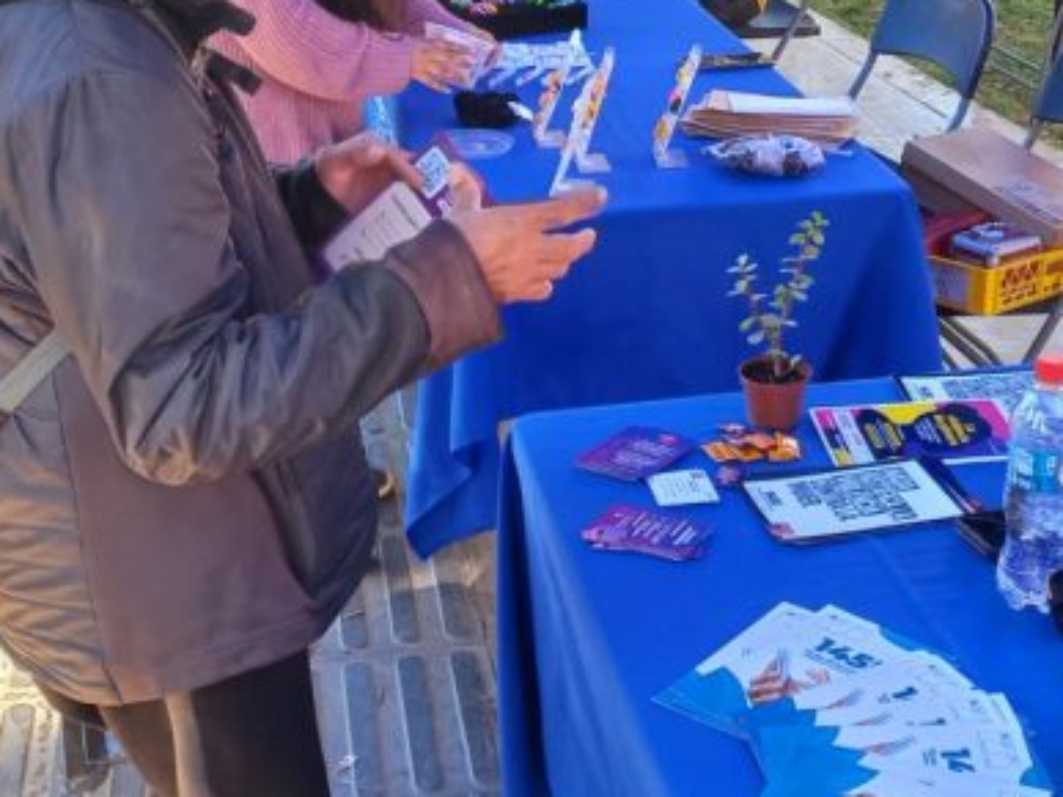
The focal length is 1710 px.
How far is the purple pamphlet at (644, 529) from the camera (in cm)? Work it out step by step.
Opposite edges: (582, 528), (706, 547)
Real span ≈ 14.6 cm
Span in the image = √((706 − 582)² + (547 − 528)²) = 125 px
Depth = focal length × real span / span in the image = 1710 × 14.6 / 125 = 199.7 cm
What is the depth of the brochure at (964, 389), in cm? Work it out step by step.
Opposite edges: (897, 383), (1030, 383)
Real span ≈ 18.8 cm
Span in the image = 1030 − 897 = 133 px
Depth = focal length × real span / span in the image = 1710 × 18.8 / 133 = 241.7 cm
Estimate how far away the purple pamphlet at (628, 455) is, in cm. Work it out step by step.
Opposite edges: (577, 466), (692, 446)
Real span ≈ 14.9 cm
Span in the image = √((692 − 577)² + (466 − 446)²) = 117 px
Depth = focal length × real span / span in the image = 1710 × 14.9 / 117 = 217.8 cm
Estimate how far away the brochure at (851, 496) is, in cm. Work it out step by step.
Opposite edges: (758, 515), (948, 491)
Real span ≈ 23.5 cm
Span in the image = √((948 − 758)² + (515 − 491)²) = 192 px
Depth = focal length × real span / span in the image = 1710 × 23.5 / 192 = 209.3 cm
